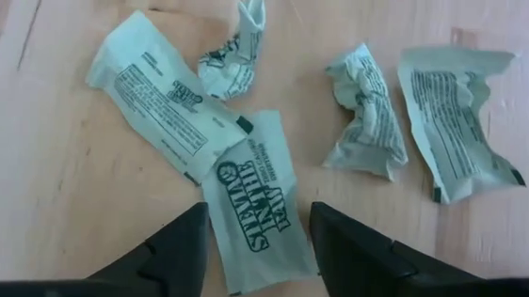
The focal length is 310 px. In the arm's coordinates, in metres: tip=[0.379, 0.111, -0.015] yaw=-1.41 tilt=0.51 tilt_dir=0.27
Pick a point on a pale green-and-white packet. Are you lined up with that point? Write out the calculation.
Pale green-and-white packet: at (248, 186)
Spot straight below the gripper: (268, 220)
Offset right in the image ≈ -0.006 m
Offset up in the image ≈ 0.012 m
Image right, in the arm's axes = (cos(yaw), sin(yaw)) = (cos(-1.41), sin(-1.41)) = (0.160, -0.987)
Image up, in the arm's axes = (-sin(yaw), cos(yaw)) = (0.987, 0.160)
Move = offset right × image right + offset up × image up = -0.006 × (0.160, -0.987) + 0.012 × (0.987, 0.160) = (0.011, 0.008) m
New position = tip + move = (0.379, 0.111) + (0.011, 0.008) = (0.390, 0.119) m
Distance to move = √(0.011² + 0.008²) = 0.014 m
Lined up (within 0.02 m)? 0.014 < 0.02, so yes
